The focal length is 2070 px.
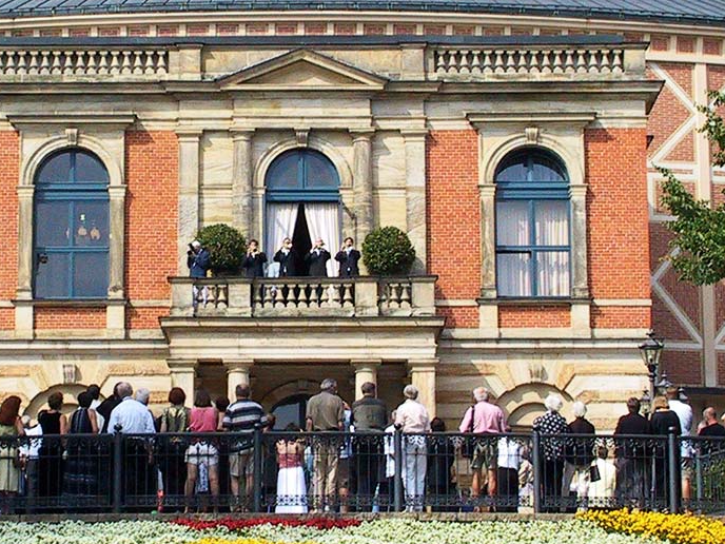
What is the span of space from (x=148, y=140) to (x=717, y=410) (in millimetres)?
15113

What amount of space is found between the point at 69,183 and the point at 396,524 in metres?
14.3

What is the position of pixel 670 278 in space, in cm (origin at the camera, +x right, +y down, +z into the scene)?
(700, 15, 4735)

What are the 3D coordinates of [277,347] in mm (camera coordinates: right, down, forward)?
(-1445, 1281, 35248)

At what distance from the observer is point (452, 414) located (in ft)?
118

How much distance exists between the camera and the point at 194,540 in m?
23.4

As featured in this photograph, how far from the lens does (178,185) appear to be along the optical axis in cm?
3699

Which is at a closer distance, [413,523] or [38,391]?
[413,523]

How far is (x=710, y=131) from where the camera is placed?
38.7 m

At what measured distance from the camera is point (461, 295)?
1453 inches

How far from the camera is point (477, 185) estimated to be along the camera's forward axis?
122 feet

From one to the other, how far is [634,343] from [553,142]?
3.88 metres

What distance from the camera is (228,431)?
26.7 m

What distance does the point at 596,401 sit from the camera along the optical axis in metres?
36.3

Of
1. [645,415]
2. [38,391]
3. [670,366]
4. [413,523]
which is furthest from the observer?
[670,366]

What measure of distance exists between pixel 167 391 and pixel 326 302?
324 centimetres

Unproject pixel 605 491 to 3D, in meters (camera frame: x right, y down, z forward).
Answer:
(3.06, 2.77, 26.39)

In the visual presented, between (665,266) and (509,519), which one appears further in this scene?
(665,266)

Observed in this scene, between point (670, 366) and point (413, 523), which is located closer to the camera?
point (413, 523)

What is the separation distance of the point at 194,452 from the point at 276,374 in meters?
9.94

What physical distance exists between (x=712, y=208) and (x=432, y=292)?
762cm

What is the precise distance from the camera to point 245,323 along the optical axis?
3521cm

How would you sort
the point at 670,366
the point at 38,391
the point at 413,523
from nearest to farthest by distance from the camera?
the point at 413,523, the point at 38,391, the point at 670,366
